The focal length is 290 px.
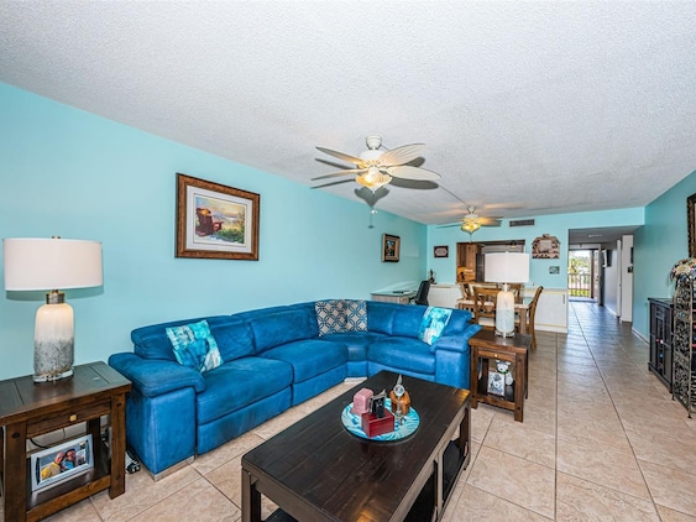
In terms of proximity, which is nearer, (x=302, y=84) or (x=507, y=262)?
(x=302, y=84)

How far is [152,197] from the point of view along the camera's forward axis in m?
2.68

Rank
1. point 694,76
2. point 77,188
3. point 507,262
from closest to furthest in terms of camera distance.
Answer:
point 694,76 → point 77,188 → point 507,262

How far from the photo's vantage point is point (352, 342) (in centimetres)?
346

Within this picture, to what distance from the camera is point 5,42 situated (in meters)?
1.61

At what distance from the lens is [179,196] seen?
9.23 feet

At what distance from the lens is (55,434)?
7.35 ft

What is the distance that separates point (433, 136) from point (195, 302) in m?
2.72

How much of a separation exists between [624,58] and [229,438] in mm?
3416

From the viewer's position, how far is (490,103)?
1889 mm

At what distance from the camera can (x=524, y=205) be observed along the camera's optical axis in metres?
5.03

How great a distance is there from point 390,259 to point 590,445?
4276 millimetres

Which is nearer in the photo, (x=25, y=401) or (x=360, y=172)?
(x=25, y=401)

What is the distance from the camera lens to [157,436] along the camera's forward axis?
1.88m

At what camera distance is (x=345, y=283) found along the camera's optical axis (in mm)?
4861

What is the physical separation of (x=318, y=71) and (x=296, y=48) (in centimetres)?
19

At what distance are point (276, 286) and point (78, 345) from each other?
1855 mm

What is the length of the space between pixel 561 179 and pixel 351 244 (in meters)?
3.10

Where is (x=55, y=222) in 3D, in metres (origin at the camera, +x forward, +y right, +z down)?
(2.22, -2.06, -0.28)

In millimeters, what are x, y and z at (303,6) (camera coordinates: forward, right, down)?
(1245, -180, -1071)

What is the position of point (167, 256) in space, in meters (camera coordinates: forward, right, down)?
(2.78, -1.63, -0.04)

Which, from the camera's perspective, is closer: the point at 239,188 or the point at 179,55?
the point at 179,55

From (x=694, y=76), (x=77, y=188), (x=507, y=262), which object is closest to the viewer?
(x=694, y=76)
